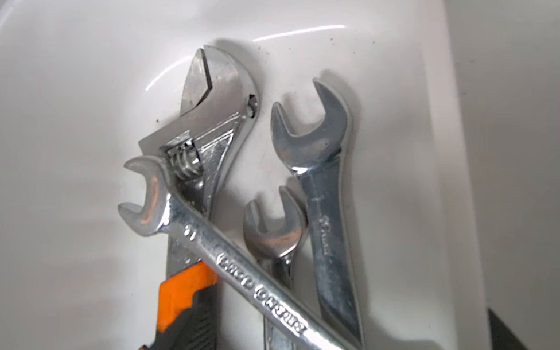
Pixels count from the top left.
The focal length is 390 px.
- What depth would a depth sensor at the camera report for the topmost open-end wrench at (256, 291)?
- 14.2cm
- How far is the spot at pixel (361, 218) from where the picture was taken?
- 14.9cm
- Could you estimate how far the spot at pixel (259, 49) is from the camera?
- 16.7cm
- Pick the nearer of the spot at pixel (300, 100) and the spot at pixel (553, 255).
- The spot at pixel (553, 255)
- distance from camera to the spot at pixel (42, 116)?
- 16.3cm
